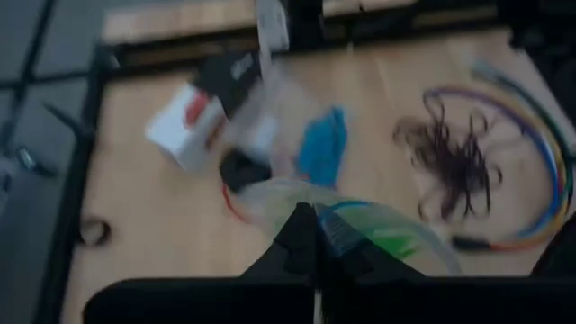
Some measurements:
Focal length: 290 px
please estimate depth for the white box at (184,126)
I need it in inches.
Around 14.6 inches
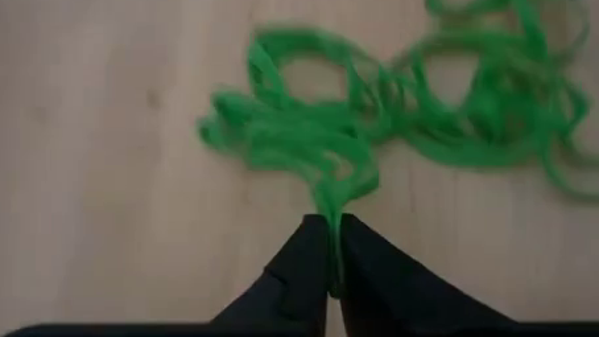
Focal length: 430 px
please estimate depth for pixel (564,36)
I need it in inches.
Around 6.4 inches
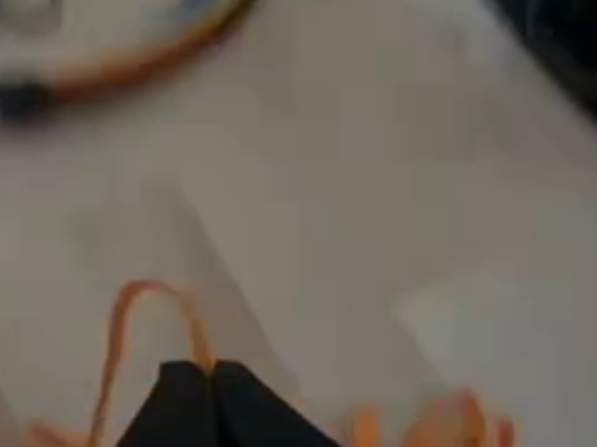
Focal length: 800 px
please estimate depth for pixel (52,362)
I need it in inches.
Around 9.5 inches
